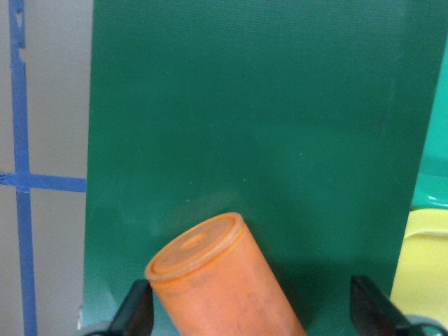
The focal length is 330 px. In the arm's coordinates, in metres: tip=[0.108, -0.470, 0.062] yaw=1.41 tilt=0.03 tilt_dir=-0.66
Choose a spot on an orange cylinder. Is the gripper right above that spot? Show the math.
Orange cylinder: pixel (212, 279)
Spot straight below the gripper: (249, 285)
Error right in the picture ≈ -0.016 m
Error up in the picture ≈ 0.021 m
Picture right, in the arm's axes = (cos(yaw), sin(yaw)) = (cos(1.41), sin(1.41)) = (0.160, 0.987)
Picture up, in the arm's axes = (-sin(yaw), cos(yaw)) = (-0.987, 0.160)
Move = error right · picture right + error up · picture up = -0.016 · (0.160, 0.987) + 0.021 · (-0.987, 0.160) = (-0.023, -0.012) m
New position = tip + move = (0.108, -0.470) + (-0.023, -0.012) = (0.085, -0.482) m
Distance to move = √((-0.023)² + (-0.012)²) = 0.026 m
Lined up (within 0.02 m)? 0.026 ≥ 0.02, so no
